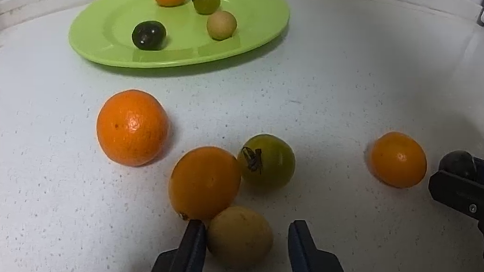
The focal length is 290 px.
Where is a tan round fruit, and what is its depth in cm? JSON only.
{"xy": [239, 235], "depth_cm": 11.1}
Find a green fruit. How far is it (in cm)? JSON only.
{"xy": [266, 160], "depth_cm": 13.6}
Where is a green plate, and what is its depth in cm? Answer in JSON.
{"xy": [264, 25], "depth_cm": 24.3}
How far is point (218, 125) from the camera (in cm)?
18.0
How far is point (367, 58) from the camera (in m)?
0.251
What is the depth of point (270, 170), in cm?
13.6
